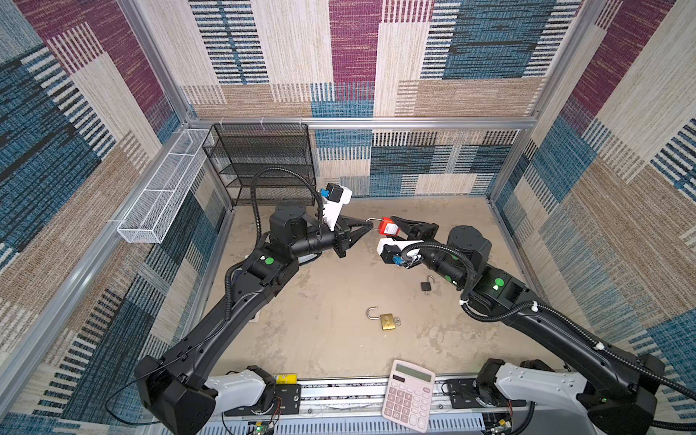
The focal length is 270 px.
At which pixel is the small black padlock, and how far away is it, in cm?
(423, 287), 95.5 cm
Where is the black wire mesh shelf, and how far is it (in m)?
(238, 150), 1.062 m
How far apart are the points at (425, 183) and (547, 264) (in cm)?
55.1
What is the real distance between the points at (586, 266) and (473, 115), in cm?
60.2
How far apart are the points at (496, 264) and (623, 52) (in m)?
0.677
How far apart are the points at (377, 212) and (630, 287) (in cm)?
80.1
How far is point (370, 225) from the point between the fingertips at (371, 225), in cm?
0.7
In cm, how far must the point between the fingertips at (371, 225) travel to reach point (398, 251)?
8.7
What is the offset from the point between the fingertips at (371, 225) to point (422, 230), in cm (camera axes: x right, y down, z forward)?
9.6, 1.1, -8.1
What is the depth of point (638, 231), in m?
0.637
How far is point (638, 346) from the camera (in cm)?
64.6
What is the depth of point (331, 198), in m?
0.551
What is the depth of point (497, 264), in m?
1.019
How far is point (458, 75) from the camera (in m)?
0.876
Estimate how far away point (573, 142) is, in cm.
82.3
